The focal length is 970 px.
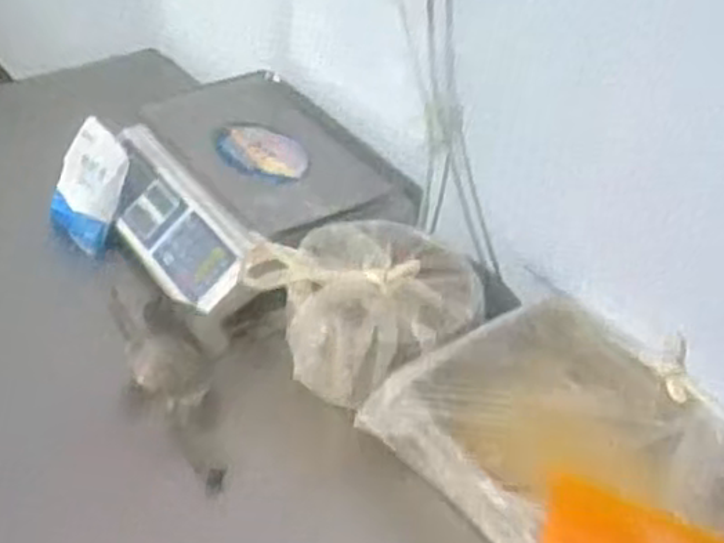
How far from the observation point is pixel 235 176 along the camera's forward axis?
1.204 meters

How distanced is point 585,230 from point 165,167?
1.674 ft

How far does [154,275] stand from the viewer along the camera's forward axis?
1145 millimetres

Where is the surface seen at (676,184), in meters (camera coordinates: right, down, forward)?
(0.322, -0.093, 1.049)

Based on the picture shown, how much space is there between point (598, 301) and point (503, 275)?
4.81 inches

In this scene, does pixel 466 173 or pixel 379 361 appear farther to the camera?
pixel 466 173

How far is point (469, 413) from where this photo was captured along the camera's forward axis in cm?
95.8

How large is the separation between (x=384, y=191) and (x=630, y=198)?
27.1 centimetres

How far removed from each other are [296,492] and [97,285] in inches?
14.12

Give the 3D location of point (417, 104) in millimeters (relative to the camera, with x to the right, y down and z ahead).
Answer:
(65, -205, 1183)

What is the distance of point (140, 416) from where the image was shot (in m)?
1.068

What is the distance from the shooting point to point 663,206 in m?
1.058

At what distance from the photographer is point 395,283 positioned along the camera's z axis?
103.7 centimetres

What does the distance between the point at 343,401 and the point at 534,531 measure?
237mm

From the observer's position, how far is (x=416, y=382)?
978mm

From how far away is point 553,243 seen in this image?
44.80 inches

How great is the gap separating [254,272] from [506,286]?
0.295 meters

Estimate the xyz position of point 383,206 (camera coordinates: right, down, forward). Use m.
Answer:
(0.022, -0.078, 1.150)

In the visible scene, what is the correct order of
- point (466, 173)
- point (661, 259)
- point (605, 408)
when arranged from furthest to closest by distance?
1. point (466, 173)
2. point (661, 259)
3. point (605, 408)

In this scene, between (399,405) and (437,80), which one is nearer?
(399,405)

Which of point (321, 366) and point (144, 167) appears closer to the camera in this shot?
point (321, 366)

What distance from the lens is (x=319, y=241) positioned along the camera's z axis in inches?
42.11

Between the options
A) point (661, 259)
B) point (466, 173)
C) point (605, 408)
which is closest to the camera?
point (605, 408)
